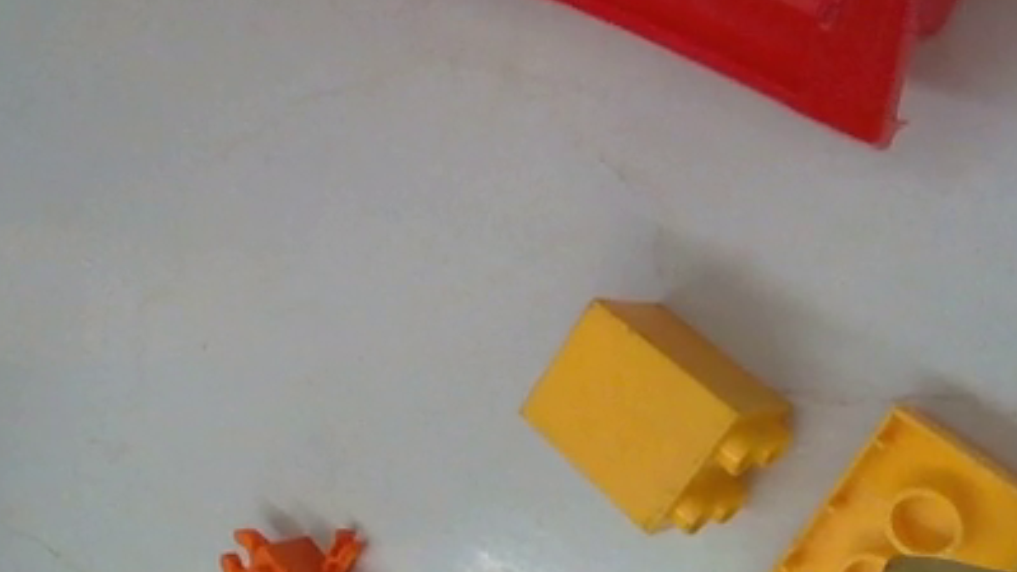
Q: From the yellow plate at (865, 524) to the yellow cube at (654, 410): what is the 3D move in camera-relative left/right, up/down and forward/back? Report lengths in centimetres.
A: left: 3.9 centimeters, up: 2.1 centimeters and forward: 0.7 centimeters
Q: I need to know whether the yellow cube at (654, 410) is too wide for fingers that open to 2 centimeters. Is it? Reply YES or NO.
A: YES
